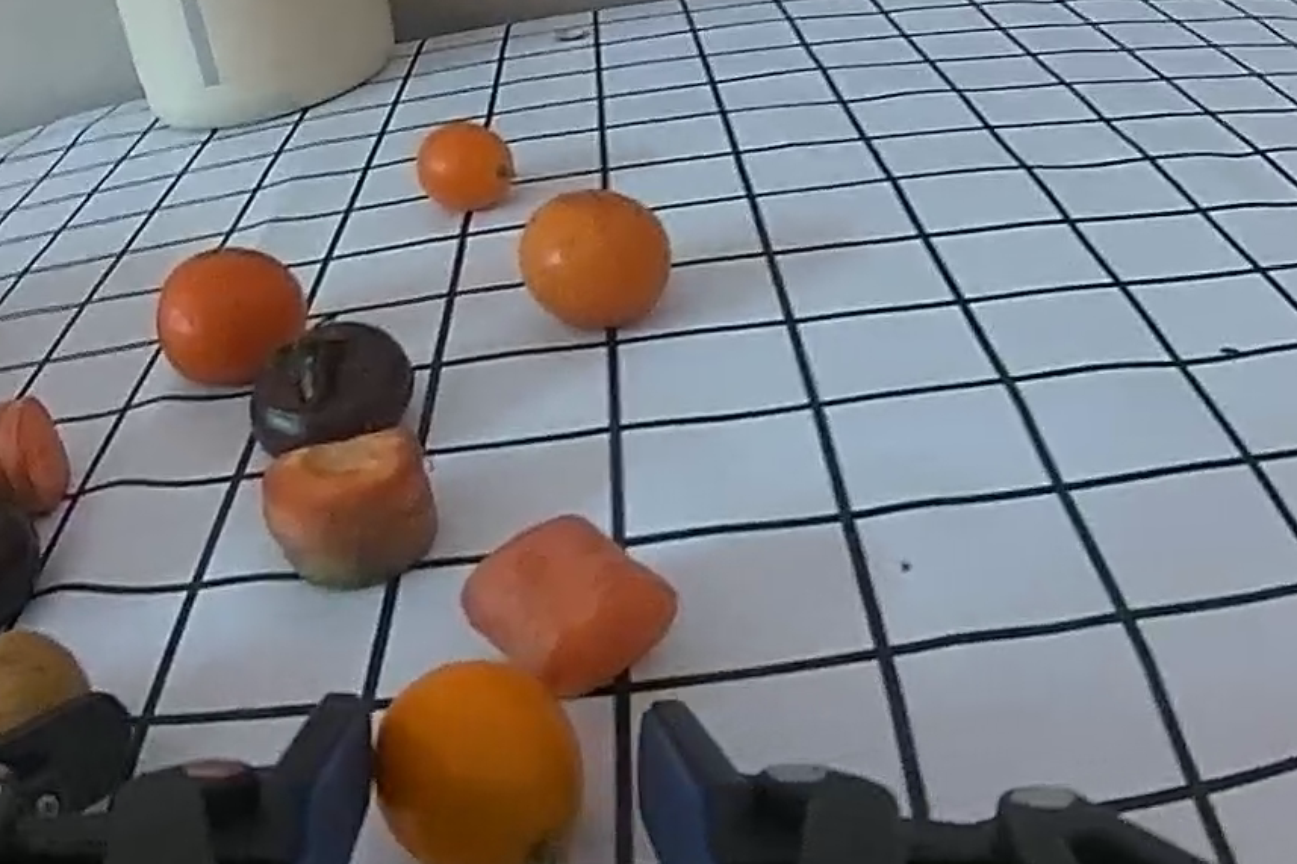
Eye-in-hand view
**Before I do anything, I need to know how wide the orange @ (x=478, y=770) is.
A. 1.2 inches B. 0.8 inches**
A

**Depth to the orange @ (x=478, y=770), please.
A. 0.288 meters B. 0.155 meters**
B

